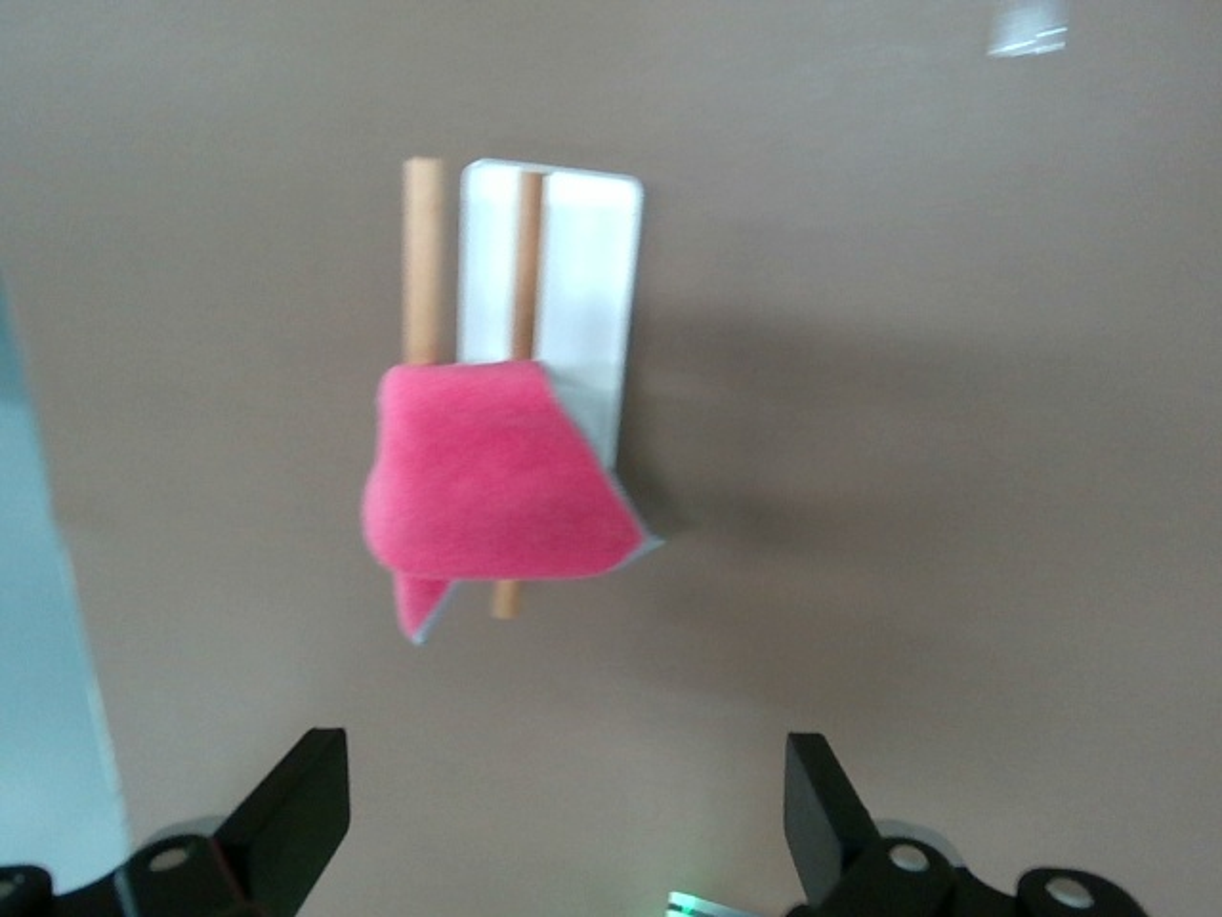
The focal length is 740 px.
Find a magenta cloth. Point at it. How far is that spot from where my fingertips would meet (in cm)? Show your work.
Where the fingertips would meet: pixel (570, 746), depth ~ 16.4 cm
Magenta cloth: pixel (489, 488), depth ~ 37.5 cm
Ahead = object depth - fingertip depth = 37.5 - 16.4 = 21.1 cm
Right of the fingertips ~ -5.4 cm
Down from the fingertips ~ -5.1 cm
Total distance = sqrt(ahead**2 + right**2 + down**2) = sqrt(21.1**2 + (-5.4)**2 + (-5.1)**2) = 22.4 cm
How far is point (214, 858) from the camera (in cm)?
10.4
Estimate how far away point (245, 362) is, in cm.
53.3
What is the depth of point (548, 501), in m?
0.386
